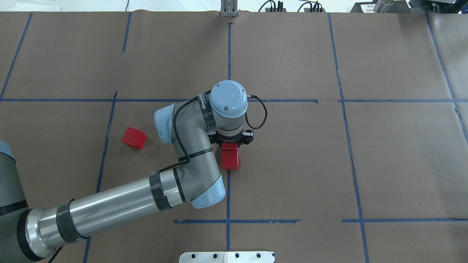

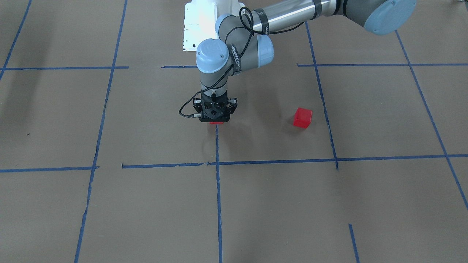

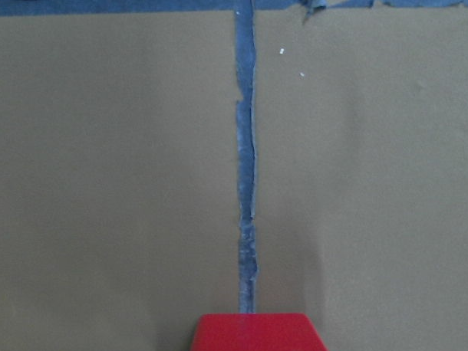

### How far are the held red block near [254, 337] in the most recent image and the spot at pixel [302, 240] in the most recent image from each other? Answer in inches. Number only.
2.0

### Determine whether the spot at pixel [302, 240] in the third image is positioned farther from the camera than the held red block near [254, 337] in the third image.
yes

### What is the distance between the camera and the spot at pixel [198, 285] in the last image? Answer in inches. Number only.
6.6

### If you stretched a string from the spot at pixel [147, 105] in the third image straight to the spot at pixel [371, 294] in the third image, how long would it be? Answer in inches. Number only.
5.4

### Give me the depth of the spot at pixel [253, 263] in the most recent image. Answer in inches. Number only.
6.6

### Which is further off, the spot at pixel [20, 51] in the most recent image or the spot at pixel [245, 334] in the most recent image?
spot at pixel [20, 51] in the most recent image

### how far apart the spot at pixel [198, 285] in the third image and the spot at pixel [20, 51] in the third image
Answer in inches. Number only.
5.4

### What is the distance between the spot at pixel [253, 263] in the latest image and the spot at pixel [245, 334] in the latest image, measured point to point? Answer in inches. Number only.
1.3

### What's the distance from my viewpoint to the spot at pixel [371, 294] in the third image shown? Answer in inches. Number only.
6.6

